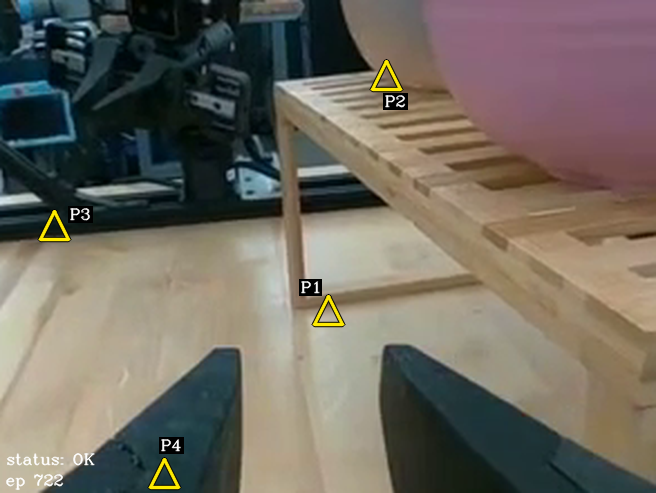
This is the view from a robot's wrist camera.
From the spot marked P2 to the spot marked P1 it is 18.2 centimetres.
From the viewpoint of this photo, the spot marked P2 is 45.4 centimetres away.
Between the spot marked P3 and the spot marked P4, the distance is 72.4 centimetres.
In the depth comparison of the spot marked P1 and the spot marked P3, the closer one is the spot marked P1.
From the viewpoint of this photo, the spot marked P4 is 6.4 centimetres away.
